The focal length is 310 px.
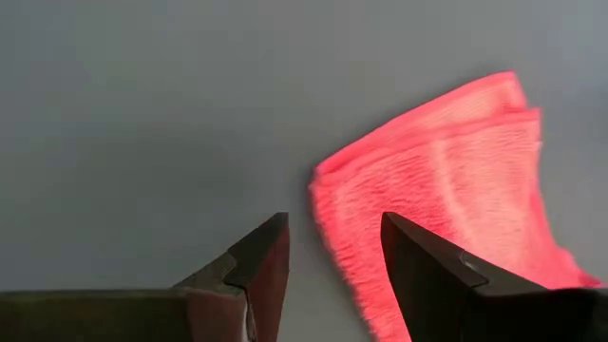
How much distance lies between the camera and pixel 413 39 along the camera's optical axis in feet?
0.496

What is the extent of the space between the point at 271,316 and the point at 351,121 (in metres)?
0.092

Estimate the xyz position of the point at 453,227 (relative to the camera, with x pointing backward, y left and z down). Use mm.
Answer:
(-169, -81, 29)

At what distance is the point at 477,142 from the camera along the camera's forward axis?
0.555 ft

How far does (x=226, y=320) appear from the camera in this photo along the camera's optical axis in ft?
0.153

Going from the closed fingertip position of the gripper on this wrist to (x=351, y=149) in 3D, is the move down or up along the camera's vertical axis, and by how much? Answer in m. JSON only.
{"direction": "up", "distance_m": 0.030}

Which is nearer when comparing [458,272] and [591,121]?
[458,272]

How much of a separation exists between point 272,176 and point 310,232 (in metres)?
0.031

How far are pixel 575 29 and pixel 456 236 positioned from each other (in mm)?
171

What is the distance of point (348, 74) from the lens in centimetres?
13.8

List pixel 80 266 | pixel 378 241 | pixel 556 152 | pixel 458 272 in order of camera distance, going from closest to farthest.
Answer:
1. pixel 458 272
2. pixel 80 266
3. pixel 378 241
4. pixel 556 152

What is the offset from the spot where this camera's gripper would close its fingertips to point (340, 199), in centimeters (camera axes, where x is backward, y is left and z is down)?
(-2.8, -0.5, -0.8)

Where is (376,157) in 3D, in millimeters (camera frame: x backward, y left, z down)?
(-144, -33, -8)

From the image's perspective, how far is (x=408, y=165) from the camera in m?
0.151

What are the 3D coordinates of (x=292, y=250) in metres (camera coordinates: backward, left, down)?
(-0.133, 0.006, 0.033)

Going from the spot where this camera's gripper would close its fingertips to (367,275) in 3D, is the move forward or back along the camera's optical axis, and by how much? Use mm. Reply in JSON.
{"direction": "forward", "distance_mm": 39}

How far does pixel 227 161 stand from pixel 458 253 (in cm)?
8.6

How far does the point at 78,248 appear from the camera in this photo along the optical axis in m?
0.105

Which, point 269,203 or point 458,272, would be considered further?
point 269,203

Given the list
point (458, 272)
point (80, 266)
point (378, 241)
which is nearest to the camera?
point (458, 272)

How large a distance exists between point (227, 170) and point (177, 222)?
27mm

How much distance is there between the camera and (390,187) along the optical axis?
14.9 cm

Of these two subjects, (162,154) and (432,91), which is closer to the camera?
(162,154)

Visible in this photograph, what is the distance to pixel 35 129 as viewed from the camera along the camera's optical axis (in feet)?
0.318

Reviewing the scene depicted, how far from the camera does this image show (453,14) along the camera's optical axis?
0.160m

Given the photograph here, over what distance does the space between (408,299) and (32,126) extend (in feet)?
0.412

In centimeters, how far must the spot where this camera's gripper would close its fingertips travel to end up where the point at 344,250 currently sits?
3.6
